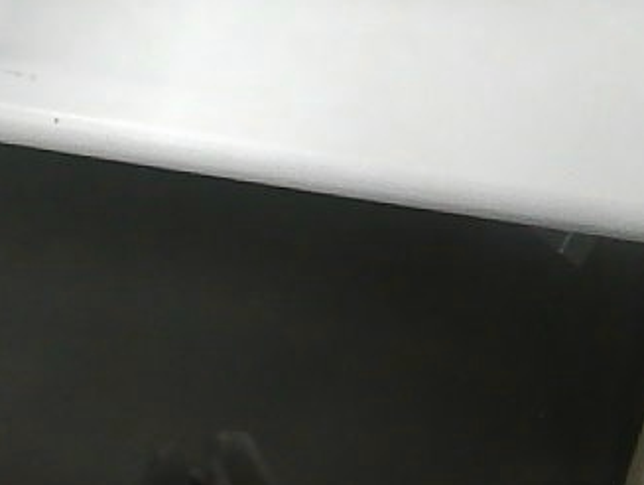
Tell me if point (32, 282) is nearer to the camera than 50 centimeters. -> no
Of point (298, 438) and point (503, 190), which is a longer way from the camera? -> point (298, 438)
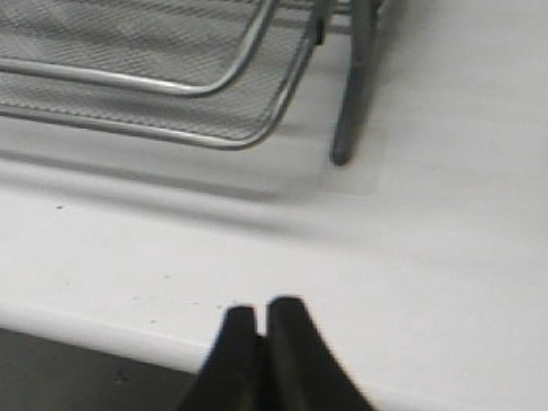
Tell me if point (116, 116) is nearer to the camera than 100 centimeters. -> yes
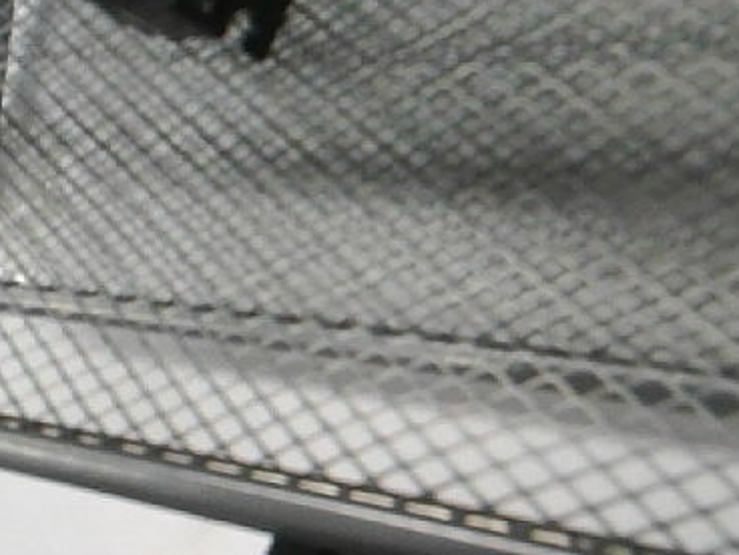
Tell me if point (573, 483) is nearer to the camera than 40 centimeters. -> yes
